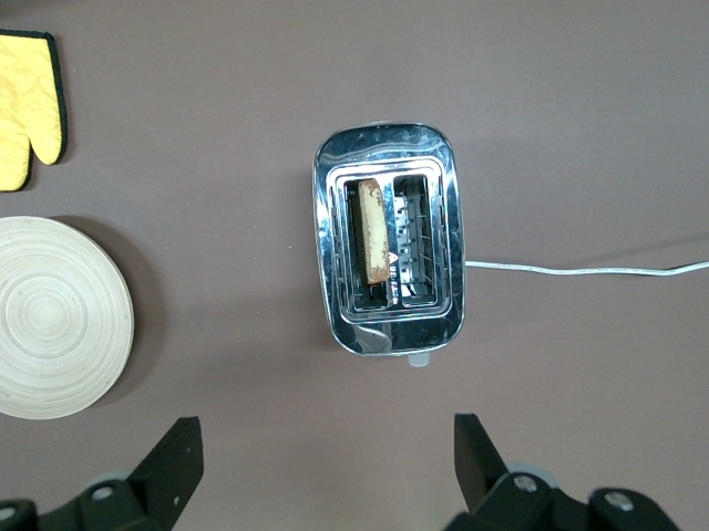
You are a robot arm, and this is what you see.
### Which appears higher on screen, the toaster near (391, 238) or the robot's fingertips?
the toaster near (391, 238)

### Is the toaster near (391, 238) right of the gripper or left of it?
right

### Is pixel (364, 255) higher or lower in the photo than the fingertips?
higher

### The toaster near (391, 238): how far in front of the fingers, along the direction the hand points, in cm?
30.2 cm

